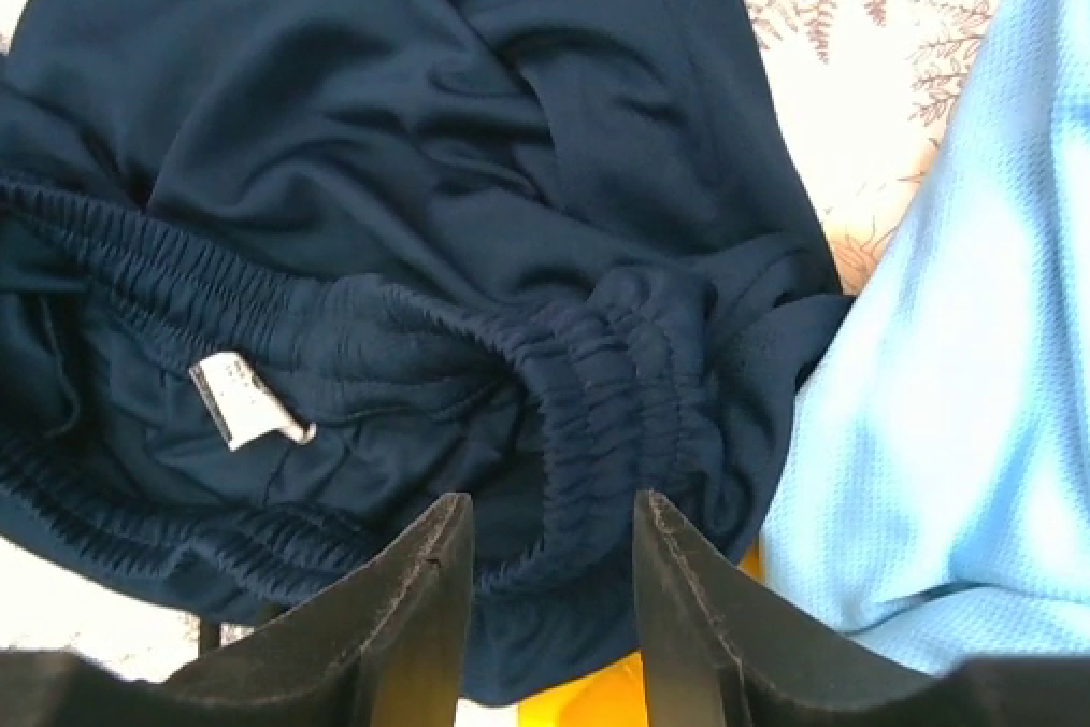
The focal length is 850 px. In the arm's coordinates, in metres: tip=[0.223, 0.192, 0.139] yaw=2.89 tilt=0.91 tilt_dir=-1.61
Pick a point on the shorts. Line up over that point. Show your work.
Shorts: pixel (302, 138)
Where the gripper would land: (587, 500)
Error right in the image ≈ -0.113 m
Error up in the image ≈ 0.108 m
Image right, in the arm's axes = (cos(yaw), sin(yaw)) = (cos(2.89), sin(2.89)) = (-0.969, 0.249)
Image up, in the arm's axes = (-sin(yaw), cos(yaw)) = (-0.249, -0.969)
Move = error right · image right + error up · image up = -0.113 · (-0.969, 0.249) + 0.108 · (-0.249, -0.969) = (0.083, -0.133) m
New position = tip + move = (0.223, 0.192) + (0.083, -0.133) = (0.306, 0.059) m
Length of the move = √(0.083² + (-0.133)²) = 0.157 m
Lined up before the move (within 0.02 m)? 0.157 ≥ 0.02, so no
